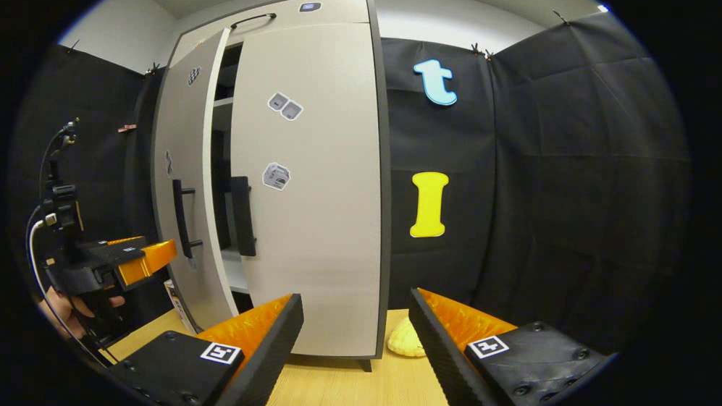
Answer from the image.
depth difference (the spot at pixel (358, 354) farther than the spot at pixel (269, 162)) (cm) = 8.2
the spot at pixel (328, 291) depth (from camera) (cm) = 39.8
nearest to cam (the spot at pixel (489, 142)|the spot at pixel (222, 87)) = spot at pixel (222, 87)
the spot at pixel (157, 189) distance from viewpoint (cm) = 38.8
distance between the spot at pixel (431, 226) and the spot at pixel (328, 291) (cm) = 74.2
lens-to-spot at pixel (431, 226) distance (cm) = 103.0
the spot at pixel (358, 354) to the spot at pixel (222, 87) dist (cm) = 98.1
